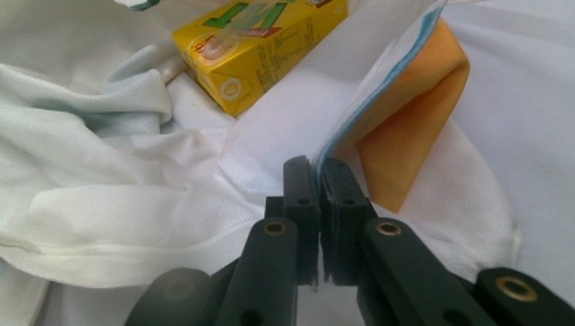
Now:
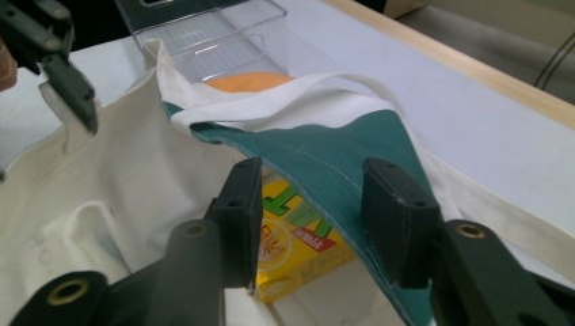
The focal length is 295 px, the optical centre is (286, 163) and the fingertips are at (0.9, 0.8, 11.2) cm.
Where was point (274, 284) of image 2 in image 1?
[228, 80]
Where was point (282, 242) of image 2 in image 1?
[228, 42]
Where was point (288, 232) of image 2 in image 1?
[234, 36]
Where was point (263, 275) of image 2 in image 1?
[213, 66]
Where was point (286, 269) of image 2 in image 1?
[235, 62]
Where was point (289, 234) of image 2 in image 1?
[235, 36]
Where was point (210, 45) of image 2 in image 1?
out of view
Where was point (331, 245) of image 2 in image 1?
[277, 30]
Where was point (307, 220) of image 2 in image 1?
[251, 23]
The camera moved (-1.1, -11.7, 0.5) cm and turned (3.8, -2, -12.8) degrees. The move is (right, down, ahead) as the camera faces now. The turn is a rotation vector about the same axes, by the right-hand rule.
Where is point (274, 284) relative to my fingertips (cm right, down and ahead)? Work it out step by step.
Match in image 1: (228, 80)
Lens distortion: small
Corrected for the turn = (228, 80) rotated by (-3.8, 2, 12.8) degrees = (257, 92)
Parallax in y = 92 - 284 = -192 px
Pixels from centre = 92 - 163 = -71 px
Depth = (focal length · move down - pixels from centre · move ahead) / parallax = (295 · (-11.7) - (-71) · 0.5) / (-192) = (-3451.5 - (-35.5)) / (-192) = -3416 / (-192) = 17.8 cm
Right of the camera = (x - centre x) · depth / focal length = (274 - 286) · 17.8 / 295 = -0.7 cm
Down from the camera = (y - centre y) · depth / focal length = (284 - 163) · 17.8 / 295 = 7.3 cm
From the fingertips = (right, down, depth) - fingertips = (-0.7, 7.3, 17.8) - (0.9, 0.8, 11.2) = (-1.6, 6.5, 6.6) cm
If I closed now, would that point be between the fingertips? no
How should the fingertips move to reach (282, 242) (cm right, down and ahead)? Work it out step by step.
Match in image 1: (228, 42)
Lens distortion: small
Corrected for the turn = (228, 42) rotated by (-3.8, 2, 12.8) degrees = (265, 56)
Parallax in y = 56 - 242 = -186 px
Pixels from centre = 56 - 163 = -107 px
Depth = (focal length · move down - pixels from centre · move ahead) / parallax = (295 · (-11.7) - (-107) · 0.5) / (-186) = (-3451.5 - (-53.5)) / (-186) = -3398 / (-186) = 18.3 cm
Right of the camera = (x - centre x) · depth / focal length = (282 - 286) · 18.3 / 295 = -0.2 cm
Down from the camera = (y - centre y) · depth / focal length = (242 - 163) · 18.3 / 295 = 4.9 cm
From the fingertips = (right, down, depth) - fingertips = (-0.2, 4.9, 18.3) - (0.9, 0.8, 11.2) = (-1.1, 4.1, 7.1) cm
If I closed now, would that point be between the fingertips? no
